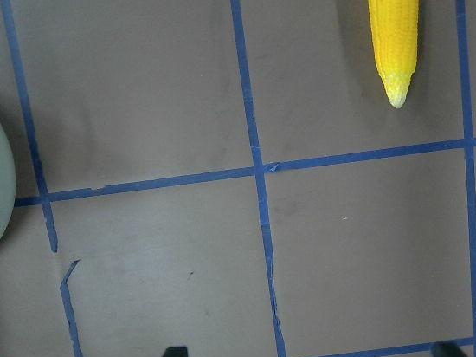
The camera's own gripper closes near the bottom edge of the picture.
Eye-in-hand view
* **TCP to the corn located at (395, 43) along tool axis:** 25 centimetres.
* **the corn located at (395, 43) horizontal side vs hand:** Right.
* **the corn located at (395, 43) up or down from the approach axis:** Up.
